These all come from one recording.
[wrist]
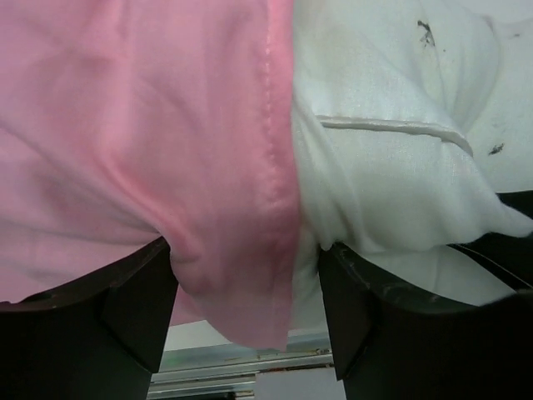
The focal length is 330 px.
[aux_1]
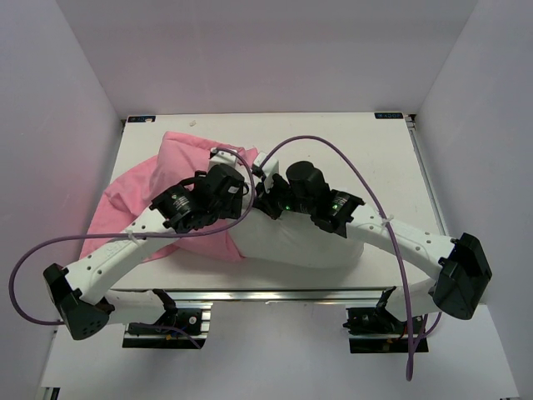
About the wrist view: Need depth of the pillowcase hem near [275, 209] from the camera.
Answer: ~4.1 in
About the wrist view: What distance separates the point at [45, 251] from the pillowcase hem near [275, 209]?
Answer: ~3.8 in
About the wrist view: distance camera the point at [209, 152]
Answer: ~4.1 in
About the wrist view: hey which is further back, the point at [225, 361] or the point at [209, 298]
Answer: The point at [225, 361]
